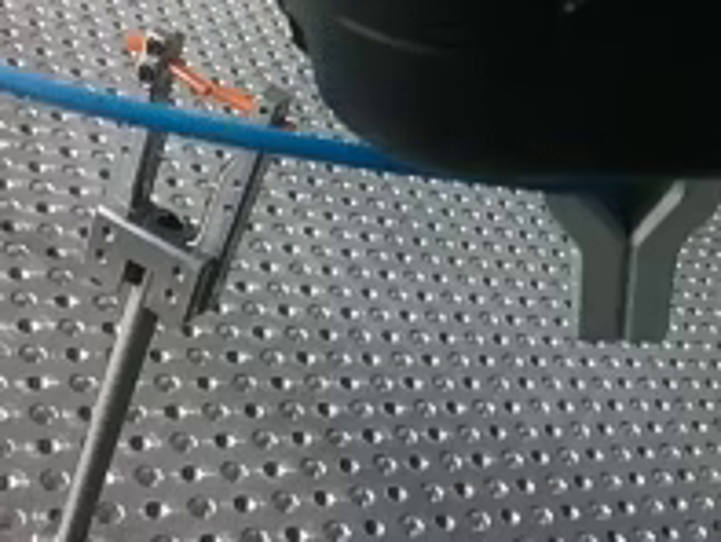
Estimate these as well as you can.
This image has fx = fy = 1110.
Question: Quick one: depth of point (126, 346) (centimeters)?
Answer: Roughly 29.6 centimeters.

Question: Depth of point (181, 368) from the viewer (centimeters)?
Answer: Estimated at 42.3 centimeters.

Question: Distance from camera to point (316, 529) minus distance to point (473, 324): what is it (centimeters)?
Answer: Something like -12.4 centimeters.

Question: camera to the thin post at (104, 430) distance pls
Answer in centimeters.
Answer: Approximately 31.3 centimeters.

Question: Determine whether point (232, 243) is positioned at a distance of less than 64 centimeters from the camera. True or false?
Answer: true

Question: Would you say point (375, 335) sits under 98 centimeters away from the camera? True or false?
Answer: true

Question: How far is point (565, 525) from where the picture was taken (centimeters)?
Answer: Its depth is about 42.1 centimeters.

